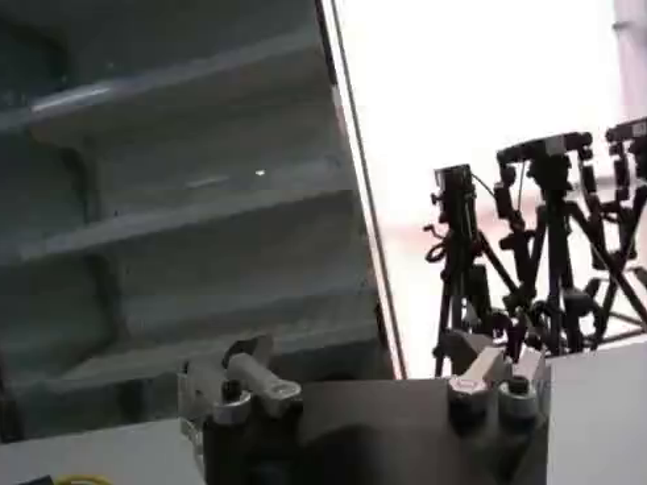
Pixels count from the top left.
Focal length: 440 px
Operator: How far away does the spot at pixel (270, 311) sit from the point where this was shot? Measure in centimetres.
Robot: About 135.3 cm from the camera.
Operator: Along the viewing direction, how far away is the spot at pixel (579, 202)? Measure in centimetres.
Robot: Close to 116.6 cm.
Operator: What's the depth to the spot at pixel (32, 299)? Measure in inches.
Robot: I'd estimate 47.8 in.
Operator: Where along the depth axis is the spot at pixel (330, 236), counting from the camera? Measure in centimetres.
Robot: Maybe 139.9 cm.
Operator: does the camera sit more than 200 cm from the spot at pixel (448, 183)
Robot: no
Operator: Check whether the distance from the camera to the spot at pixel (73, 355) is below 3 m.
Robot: yes
